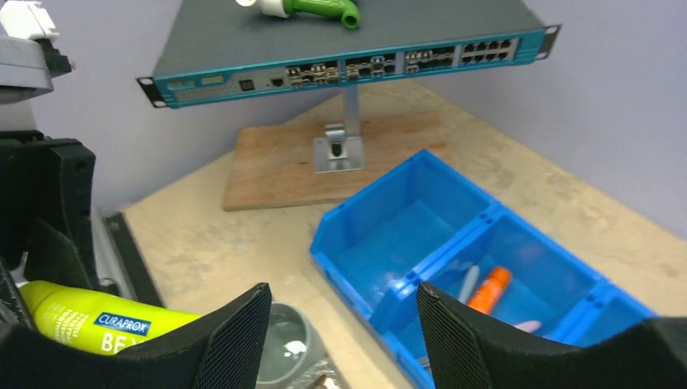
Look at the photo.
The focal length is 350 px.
Query: camera to the surface at (x=441, y=180) distance pls
Use m.
Result: 0.55 meters
Query: What's the camera depth reading for the surface at (x=638, y=255)? Use m.
Result: 0.54 meters
Query: Quick sanity check: the surface at (x=49, y=226) more than 0.1 meters out from the camera? True or false?
Result: True
Query: Could you estimate how far the surface at (x=43, y=140) is from the camera? Use m.
Result: 0.20 meters
Query: How far is the surface at (x=350, y=37) from where the picture was taken? Use m.
Result: 0.40 meters
Query: Give me the depth of the surface at (x=410, y=21). Use m.
Result: 0.41 meters
Query: Tell me how far into the scene the surface at (x=330, y=261) sits, measured from the camera. Use m.
Result: 0.57 meters
Query: Q: distance between the surface at (x=350, y=37) and the surface at (x=410, y=21)? Use m.
Result: 0.08 meters
